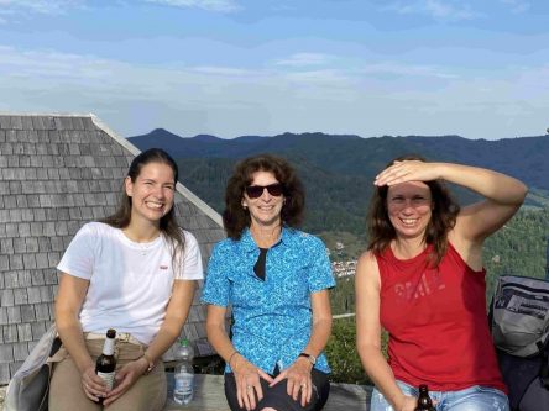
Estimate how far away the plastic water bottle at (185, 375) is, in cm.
363.3
